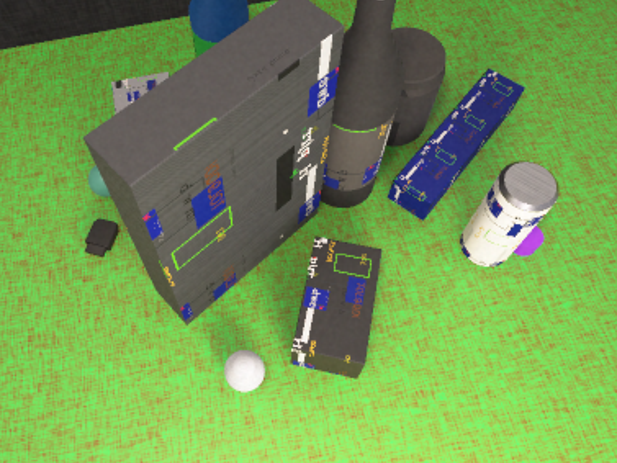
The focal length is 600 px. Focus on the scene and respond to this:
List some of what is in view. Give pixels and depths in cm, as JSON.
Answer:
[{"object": "bottle", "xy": [365, 87], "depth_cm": 52.0}, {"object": "can", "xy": [509, 213], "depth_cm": 57.2}, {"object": "box", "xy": [454, 144], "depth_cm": 69.5}]

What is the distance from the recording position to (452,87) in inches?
30.86

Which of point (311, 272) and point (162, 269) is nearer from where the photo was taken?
point (162, 269)

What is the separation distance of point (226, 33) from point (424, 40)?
213 mm

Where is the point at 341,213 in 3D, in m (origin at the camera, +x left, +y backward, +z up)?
(-0.036, -0.695, 0.021)

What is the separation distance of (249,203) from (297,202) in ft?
0.32

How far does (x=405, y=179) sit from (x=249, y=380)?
0.898 ft

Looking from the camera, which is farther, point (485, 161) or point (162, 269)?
point (485, 161)

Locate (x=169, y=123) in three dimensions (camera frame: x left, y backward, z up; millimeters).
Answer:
(92, -391, 72)

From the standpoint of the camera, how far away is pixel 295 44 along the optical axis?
16.75 inches

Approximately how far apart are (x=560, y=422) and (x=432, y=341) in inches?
5.31

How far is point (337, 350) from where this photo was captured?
0.56 m

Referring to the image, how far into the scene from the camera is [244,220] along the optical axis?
1.789ft

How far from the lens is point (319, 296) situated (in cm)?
58.5

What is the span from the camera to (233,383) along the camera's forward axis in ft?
1.88

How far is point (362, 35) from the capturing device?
0.49 metres

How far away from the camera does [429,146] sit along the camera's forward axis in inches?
27.25
